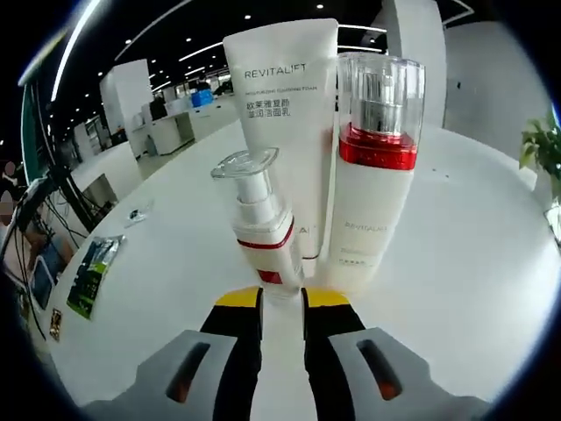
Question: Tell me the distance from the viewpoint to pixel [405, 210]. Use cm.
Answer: 21.2 centimeters.

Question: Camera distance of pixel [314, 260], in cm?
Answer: 14.2 centimeters.

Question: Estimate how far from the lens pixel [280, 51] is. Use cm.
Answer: 6.4 centimeters.

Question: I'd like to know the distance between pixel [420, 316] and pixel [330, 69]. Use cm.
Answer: 18.9 centimeters.

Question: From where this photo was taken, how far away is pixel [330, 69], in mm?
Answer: 64 millimeters.

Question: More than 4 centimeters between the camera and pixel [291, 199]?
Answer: Yes.

